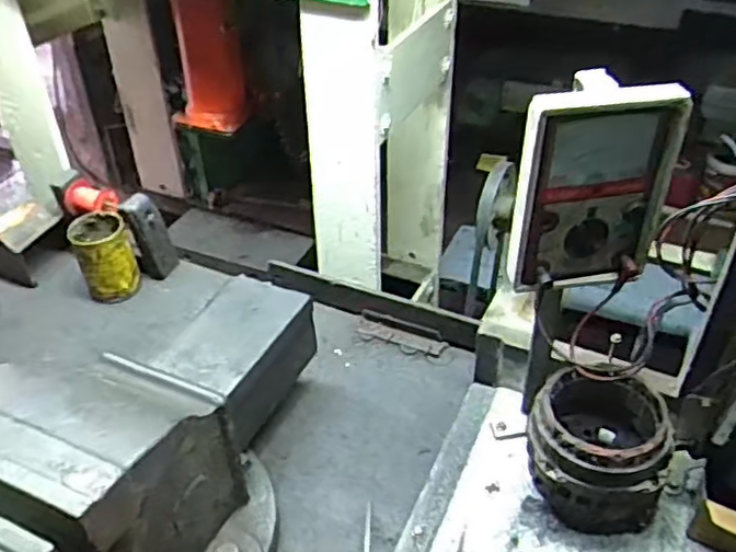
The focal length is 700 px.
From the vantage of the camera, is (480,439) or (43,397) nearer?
(43,397)

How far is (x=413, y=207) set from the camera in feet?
4.491

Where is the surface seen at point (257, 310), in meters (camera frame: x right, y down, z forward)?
(-0.125, 0.039, 0.795)

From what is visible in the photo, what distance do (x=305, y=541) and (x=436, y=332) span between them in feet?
1.064

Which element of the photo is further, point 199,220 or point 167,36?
point 199,220

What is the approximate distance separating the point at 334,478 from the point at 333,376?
0.168m

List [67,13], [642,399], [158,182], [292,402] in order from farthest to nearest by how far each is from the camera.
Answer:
1. [158,182]
2. [67,13]
3. [292,402]
4. [642,399]

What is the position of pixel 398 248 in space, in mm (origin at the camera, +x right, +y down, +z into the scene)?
(61, -57, 1430)

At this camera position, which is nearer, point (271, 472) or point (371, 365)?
point (271, 472)

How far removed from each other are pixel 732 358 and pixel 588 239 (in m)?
0.161

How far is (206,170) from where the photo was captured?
2.547 meters

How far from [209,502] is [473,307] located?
0.549 meters

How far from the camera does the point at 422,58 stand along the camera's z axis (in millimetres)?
1132

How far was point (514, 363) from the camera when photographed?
2.709 feet

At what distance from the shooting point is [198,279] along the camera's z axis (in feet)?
3.493

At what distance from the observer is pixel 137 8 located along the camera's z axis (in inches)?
55.85

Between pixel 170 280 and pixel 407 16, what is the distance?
0.537 meters

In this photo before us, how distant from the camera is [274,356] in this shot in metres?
0.759

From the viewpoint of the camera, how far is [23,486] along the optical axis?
1.564ft

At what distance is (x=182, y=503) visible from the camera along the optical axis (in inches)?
24.57

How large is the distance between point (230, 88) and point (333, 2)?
38.0 cm

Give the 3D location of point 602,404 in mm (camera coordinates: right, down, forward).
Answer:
(257, 141, 768)

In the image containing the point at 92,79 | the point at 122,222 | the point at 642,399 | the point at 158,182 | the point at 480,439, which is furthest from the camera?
the point at 92,79
